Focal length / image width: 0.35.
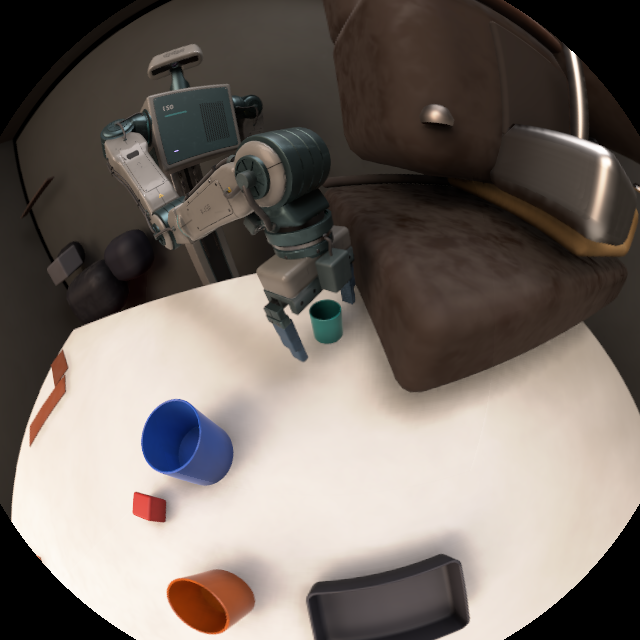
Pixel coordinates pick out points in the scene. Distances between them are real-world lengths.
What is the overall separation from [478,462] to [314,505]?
195mm

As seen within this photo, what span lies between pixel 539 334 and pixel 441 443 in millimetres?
207

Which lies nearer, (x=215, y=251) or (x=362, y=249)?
(x=362, y=249)

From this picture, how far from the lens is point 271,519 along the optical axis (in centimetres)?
16.8

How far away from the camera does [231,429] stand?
25.3cm

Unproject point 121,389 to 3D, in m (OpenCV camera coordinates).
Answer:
(-0.403, 0.141, 0.308)

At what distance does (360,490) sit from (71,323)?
2666 mm

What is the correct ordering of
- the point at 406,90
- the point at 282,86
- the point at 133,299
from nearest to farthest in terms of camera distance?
1. the point at 406,90
2. the point at 282,86
3. the point at 133,299

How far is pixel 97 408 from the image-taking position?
27.2 cm

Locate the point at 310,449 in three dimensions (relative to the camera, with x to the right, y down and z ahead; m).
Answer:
(-0.011, 0.151, 0.229)

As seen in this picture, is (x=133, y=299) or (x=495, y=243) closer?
(x=495, y=243)

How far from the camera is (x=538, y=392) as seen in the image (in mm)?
209

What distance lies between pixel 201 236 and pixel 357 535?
46.4 centimetres

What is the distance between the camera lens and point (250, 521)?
16.5 centimetres

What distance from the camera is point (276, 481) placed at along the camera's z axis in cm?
20.2

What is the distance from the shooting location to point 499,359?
0.713 ft

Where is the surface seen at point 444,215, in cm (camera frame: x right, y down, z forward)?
(21.9, -18.4, 31.9)

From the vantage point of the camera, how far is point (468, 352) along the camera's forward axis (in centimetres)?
18.6

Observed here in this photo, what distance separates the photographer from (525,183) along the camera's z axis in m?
0.16

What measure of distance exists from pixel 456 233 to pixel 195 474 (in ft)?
1.45

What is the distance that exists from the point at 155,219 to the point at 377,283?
43.4 centimetres

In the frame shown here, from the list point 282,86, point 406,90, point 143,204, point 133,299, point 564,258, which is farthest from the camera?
point 133,299
